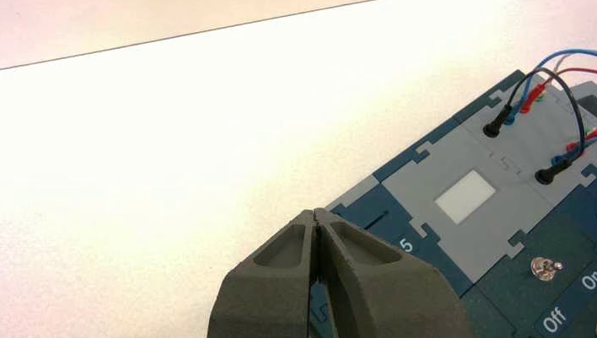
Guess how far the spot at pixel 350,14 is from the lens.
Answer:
51.2cm
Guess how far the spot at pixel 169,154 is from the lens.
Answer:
39.5cm
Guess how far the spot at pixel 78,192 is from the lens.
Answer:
37.0cm
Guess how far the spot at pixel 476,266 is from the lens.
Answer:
26.8cm
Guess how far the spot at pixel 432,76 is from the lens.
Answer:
46.9cm
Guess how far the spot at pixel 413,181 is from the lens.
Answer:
29.5cm
